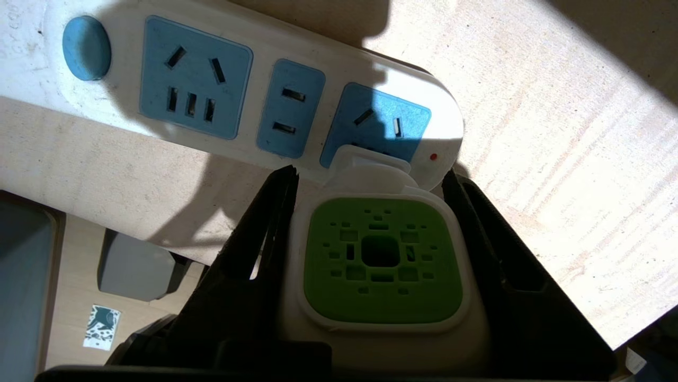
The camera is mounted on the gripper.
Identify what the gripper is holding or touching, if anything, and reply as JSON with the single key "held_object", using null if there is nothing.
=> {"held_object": "white device with a green top"}
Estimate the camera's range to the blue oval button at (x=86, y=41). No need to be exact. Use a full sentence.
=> Measured from the camera, the blue oval button at (x=86, y=41) is 0.13 metres away.
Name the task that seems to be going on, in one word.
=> Plugging
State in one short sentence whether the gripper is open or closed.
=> The gripper is partly open, with its jaws closed around an object.
